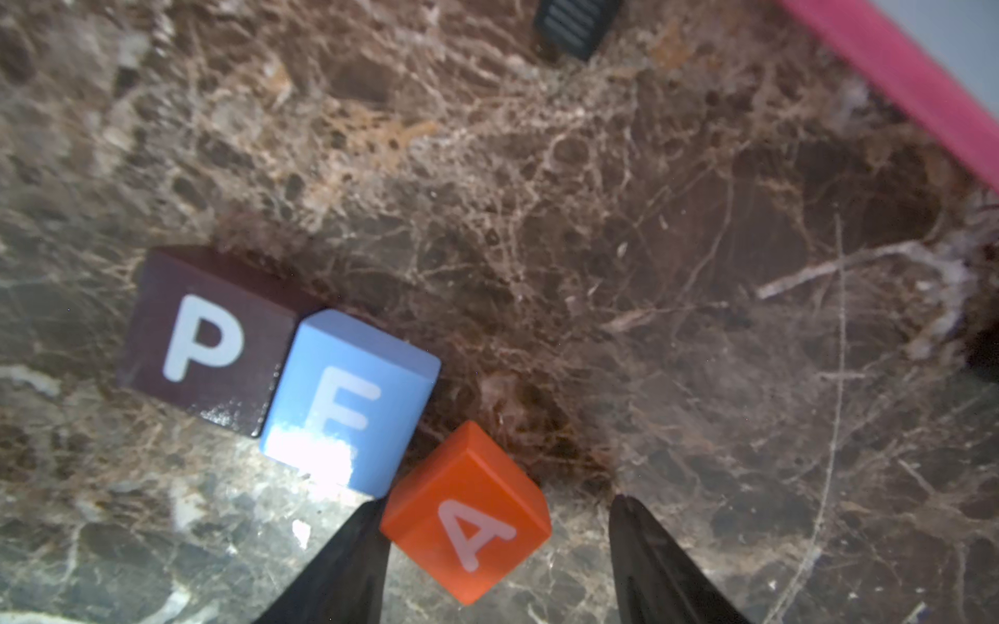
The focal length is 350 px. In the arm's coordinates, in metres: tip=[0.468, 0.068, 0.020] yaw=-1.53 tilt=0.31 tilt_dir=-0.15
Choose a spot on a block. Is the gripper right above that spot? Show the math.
Block: pixel (216, 317)
Where the gripper would land: (497, 519)
Gap right in the image ≈ -0.058 m
Gap up in the image ≈ 0.054 m
Image right, in the arm's axes = (cos(yaw), sin(yaw)) = (cos(-1.53), sin(-1.53)) = (0.041, -0.999)
Image up, in the arm's axes = (-sin(yaw), cos(yaw)) = (0.999, 0.041)
Move = gap right × image right + gap up × image up = -0.058 × (0.041, -0.999) + 0.054 × (0.999, 0.041) = (0.052, 0.060) m
Target = tip + move = (0.468, 0.068) + (0.052, 0.060) = (0.520, 0.128) m
Length of the move = √(0.052² + 0.060²) = 0.079 m
Lined up (within 0.02 m)? 0.079 ≥ 0.02, so no
